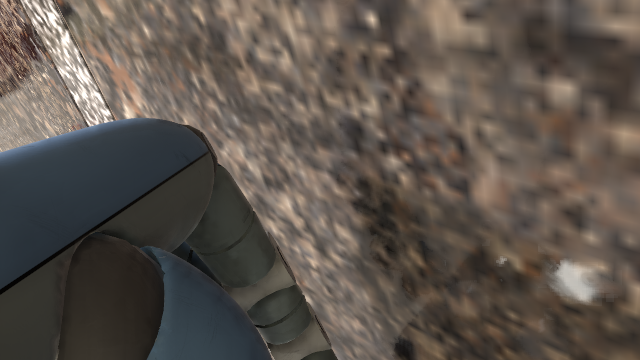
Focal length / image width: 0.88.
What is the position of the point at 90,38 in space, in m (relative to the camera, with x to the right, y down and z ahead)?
(-0.141, -0.087, 0.347)

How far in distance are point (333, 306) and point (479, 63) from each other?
0.198 m

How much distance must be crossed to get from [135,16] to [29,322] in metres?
0.226

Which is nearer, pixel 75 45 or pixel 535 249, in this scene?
pixel 535 249

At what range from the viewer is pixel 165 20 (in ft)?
0.873

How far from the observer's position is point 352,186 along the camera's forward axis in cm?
23.4

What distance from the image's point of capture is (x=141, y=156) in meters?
0.148

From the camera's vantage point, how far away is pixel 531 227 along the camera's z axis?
176 mm

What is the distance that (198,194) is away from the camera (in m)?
0.170

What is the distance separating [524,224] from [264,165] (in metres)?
0.139

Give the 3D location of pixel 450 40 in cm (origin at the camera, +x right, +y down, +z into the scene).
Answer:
(3.6, -3.9, 15.7)

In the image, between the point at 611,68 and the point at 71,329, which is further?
the point at 611,68

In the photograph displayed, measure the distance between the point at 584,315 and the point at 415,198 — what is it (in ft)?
0.222

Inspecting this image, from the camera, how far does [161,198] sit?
14.7cm

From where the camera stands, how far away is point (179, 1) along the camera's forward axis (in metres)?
0.247

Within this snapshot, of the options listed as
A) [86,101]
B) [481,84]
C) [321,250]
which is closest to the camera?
[481,84]

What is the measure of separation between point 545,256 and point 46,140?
147 mm

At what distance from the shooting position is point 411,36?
0.166m

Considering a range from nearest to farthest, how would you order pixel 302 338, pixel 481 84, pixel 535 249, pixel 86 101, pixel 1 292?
1. pixel 1 292
2. pixel 481 84
3. pixel 535 249
4. pixel 302 338
5. pixel 86 101

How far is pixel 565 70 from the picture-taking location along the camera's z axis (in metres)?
0.138

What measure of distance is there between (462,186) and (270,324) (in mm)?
113

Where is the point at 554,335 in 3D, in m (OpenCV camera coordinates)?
(0.082, 0.055, 0.198)

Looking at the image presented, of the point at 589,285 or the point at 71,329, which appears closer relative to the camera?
the point at 71,329
